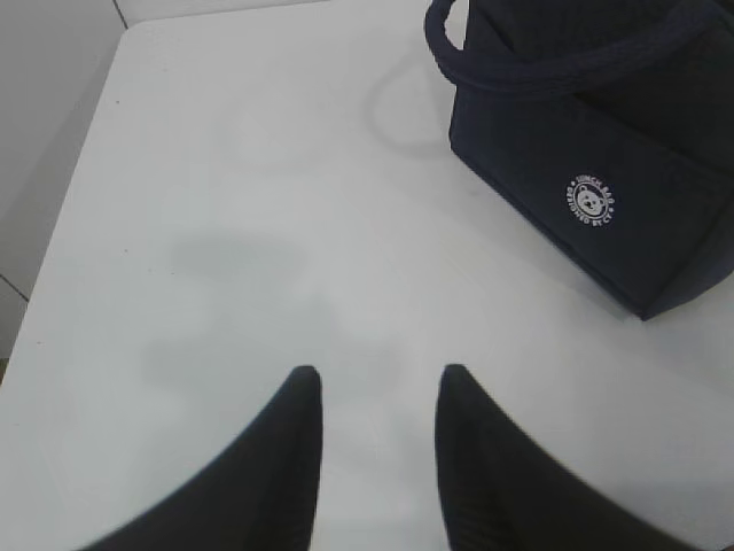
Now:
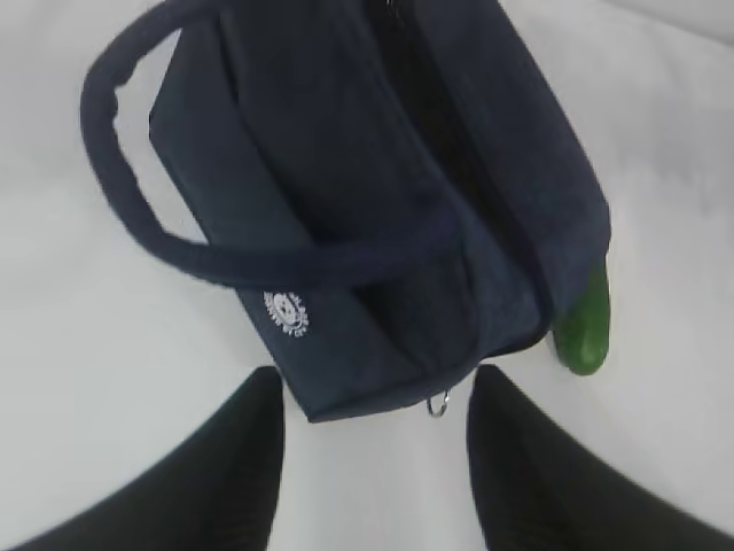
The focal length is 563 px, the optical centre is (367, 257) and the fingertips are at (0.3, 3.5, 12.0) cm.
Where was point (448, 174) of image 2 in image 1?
out of view
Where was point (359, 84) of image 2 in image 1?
out of view
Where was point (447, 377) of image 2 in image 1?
out of view
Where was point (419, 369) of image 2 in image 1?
[729, 177]
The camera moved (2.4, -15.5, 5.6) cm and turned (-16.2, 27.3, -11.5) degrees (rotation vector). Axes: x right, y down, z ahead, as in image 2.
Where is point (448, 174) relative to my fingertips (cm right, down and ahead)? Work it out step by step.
Same point in image 1: out of view, so can't triangulate
Estimated depth ≈ 21.9 cm
Right of the camera = (x - centre x) × depth / focal length = (448 - 367) × 21.9 / 563 = 3.2 cm
Down from the camera = (y - centre y) × depth / focal length = (174 - 257) × 21.9 / 563 = -3.2 cm
Offset = (right, down, depth) - fingertips = (3.2, -3.2, 21.9) - (0.3, 3.5, 12.0) = (2.9, -6.7, 9.9) cm
Would the fingertips close on that exact spot? no
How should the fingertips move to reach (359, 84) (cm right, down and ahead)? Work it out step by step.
Same point in image 1: out of view, so can't triangulate
Estimated depth ≈ 22.0 cm
Right of the camera = (x - centre x) × depth / focal length = (359 - 367) × 22.0 / 563 = -0.3 cm
Down from the camera = (y - centre y) × depth / focal length = (84 - 257) × 22.0 / 563 = -6.8 cm
Offset = (right, down, depth) - fingertips = (-0.3, -6.8, 22.0) - (0.3, 3.5, 12.0) = (-0.6, -10.3, 10.0) cm
Would the fingertips close on that exact spot? no
